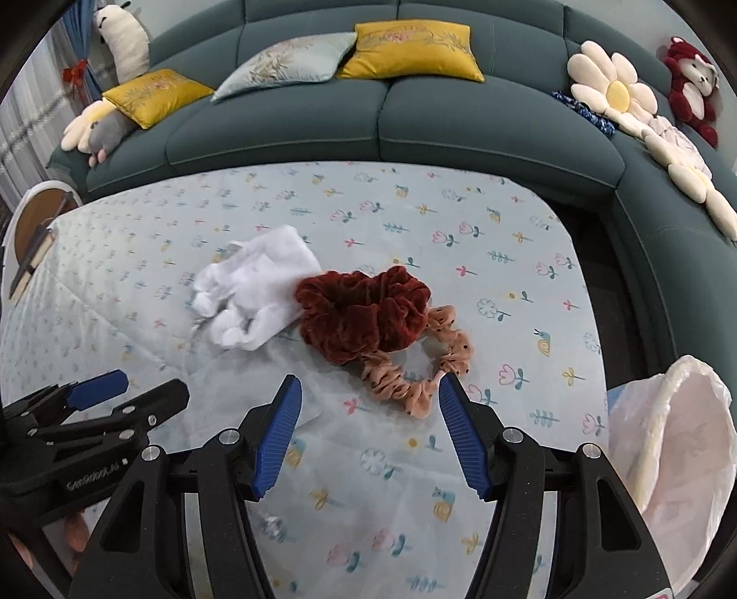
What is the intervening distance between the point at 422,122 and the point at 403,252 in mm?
512

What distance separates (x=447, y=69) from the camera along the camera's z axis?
571 millimetres

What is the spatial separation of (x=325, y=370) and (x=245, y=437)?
0.11 meters

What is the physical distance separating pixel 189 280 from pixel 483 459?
0.896 ft

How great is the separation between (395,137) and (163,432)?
697 mm

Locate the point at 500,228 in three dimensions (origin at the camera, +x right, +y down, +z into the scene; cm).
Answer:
(12.4, -7.8, 24.5)

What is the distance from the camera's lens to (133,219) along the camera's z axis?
0.998 feet

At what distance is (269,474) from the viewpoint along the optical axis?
7.4 centimetres

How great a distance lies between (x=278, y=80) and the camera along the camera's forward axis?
2.004ft

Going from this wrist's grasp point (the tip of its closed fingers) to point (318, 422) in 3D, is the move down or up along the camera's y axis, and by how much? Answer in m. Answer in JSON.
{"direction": "down", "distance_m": 0.034}

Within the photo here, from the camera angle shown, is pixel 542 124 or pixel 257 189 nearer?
pixel 257 189

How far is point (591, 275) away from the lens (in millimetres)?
738

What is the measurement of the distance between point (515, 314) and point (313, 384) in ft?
0.51

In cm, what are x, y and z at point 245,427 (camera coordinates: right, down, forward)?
(-4.2, 3.9, 8.4)

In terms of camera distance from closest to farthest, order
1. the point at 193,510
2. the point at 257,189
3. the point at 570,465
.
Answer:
the point at 570,465, the point at 193,510, the point at 257,189

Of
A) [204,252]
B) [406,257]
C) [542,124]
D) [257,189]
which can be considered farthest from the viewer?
[542,124]

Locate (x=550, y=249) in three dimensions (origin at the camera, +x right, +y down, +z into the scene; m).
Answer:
(0.173, -0.058, 0.231)

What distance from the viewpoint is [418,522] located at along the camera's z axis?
0.435ft

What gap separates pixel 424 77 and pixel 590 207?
615mm

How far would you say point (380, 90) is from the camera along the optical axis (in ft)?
1.99

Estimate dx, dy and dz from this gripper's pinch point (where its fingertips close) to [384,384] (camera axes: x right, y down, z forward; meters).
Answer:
(0.007, 0.007, 0.034)

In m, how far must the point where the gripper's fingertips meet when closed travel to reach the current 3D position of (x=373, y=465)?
0.06

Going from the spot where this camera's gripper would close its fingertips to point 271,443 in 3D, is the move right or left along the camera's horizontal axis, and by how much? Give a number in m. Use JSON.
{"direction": "left", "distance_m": 0.033}

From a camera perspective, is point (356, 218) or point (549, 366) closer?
point (549, 366)

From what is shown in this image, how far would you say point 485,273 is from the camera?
219 mm

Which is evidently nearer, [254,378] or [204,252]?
[254,378]

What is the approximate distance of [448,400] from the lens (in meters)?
0.11
